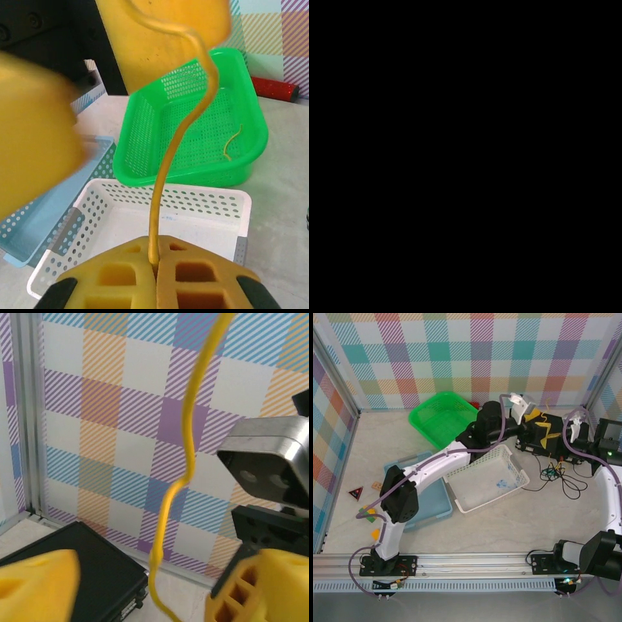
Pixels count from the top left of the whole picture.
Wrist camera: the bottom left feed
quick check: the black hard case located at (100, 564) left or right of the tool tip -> left
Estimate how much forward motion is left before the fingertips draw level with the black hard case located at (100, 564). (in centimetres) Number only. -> 25.5
